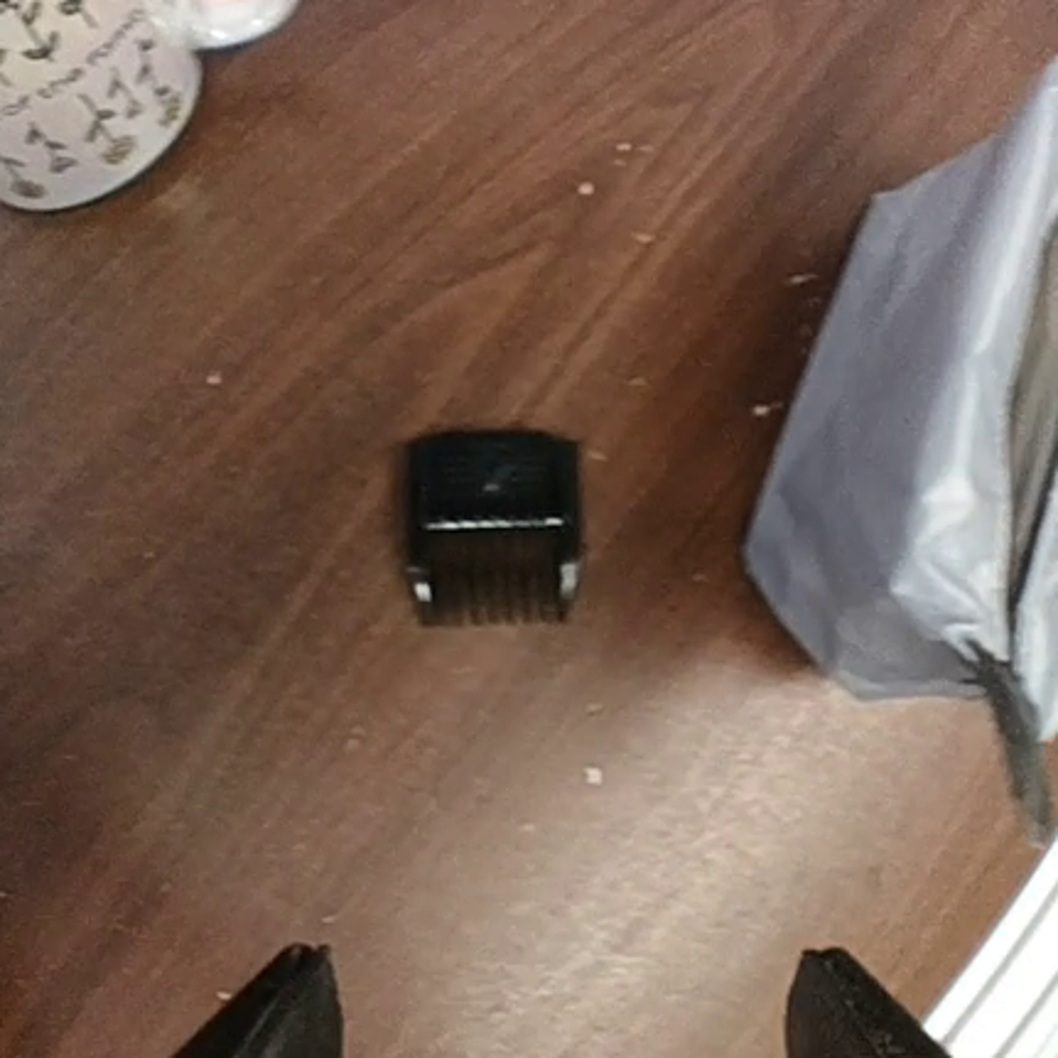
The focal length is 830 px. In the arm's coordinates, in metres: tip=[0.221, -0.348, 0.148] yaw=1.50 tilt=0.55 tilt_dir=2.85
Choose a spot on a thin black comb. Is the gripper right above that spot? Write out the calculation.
Thin black comb: at (494, 519)
Spot straight below the gripper: (500, 805)
Gap right in the picture ≈ -0.003 m
Gap up in the picture ≈ 0.080 m
Picture right, in the arm's axes = (cos(yaw), sin(yaw)) = (cos(1.50), sin(1.50)) = (0.071, 0.997)
Picture up, in the arm's axes = (-sin(yaw), cos(yaw)) = (-0.997, 0.071)
Move = gap right × picture right + gap up × picture up = -0.003 × (0.071, 0.997) + 0.080 × (-0.997, 0.071) = (-0.080, 0.003) m
Target = tip + move = (0.221, -0.348) + (-0.080, 0.003) = (0.141, -0.345) m
Distance to move = √((-0.080)² + 0.003²) = 0.080 m
Lined up (within 0.02 m)? 0.080 ≥ 0.02, so no
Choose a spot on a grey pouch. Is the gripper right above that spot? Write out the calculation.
Grey pouch: at (946, 519)
Spot straight below the gripper: (500, 805)
Gap right in the picture ≈ 0.082 m
Gap up in the picture ≈ 0.069 m
Picture right, in the arm's axes = (cos(yaw), sin(yaw)) = (cos(1.50), sin(1.50)) = (0.071, 0.997)
Picture up, in the arm's axes = (-sin(yaw), cos(yaw)) = (-0.997, 0.071)
Move = gap right × picture right + gap up × picture up = 0.082 × (0.071, 0.997) + 0.069 × (-0.997, 0.071) = (-0.063, 0.087) m
Target = tip + move = (0.221, -0.348) + (-0.063, 0.087) = (0.158, -0.261) m
Distance to move = √((-0.063)² + 0.087²) = 0.107 m
Lined up (within 0.02 m)? 0.107 ≥ 0.02, so no
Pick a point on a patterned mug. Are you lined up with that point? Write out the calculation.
Patterned mug: at (47, 65)
Spot straight below the gripper: (500, 805)
Gap right in the picture ≈ -0.124 m
Gap up in the picture ≈ 0.185 m
Picture right, in the arm's axes = (cos(yaw), sin(yaw)) = (cos(1.50), sin(1.50)) = (0.071, 0.997)
Picture up, in the arm's axes = (-sin(yaw), cos(yaw)) = (-0.997, 0.071)
Move = gap right × picture right + gap up × picture up = -0.124 × (0.071, 0.997) + 0.185 × (-0.997, 0.071) = (-0.193, -0.110) m
Target = tip + move = (0.221, -0.348) + (-0.193, -0.110) = (0.028, -0.458) m
Distance to move = √((-0.193)² + (-0.110)²) = 0.222 m
Lined up (within 0.02 m)? 0.222 ≥ 0.02, so no
